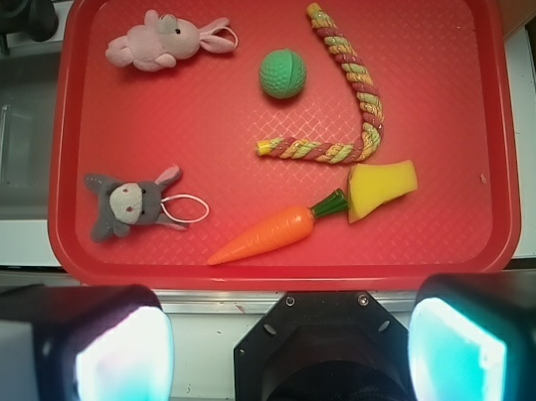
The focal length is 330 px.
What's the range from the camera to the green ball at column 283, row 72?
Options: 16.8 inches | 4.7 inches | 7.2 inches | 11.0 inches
11.0 inches
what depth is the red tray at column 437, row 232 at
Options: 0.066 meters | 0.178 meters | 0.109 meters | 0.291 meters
0.291 meters
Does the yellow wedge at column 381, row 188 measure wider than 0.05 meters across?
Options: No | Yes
No
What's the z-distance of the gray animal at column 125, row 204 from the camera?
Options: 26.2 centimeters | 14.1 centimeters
26.2 centimeters
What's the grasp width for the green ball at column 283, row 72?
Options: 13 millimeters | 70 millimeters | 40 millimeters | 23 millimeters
40 millimeters
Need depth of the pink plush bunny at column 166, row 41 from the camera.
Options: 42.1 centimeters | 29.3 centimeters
29.3 centimeters
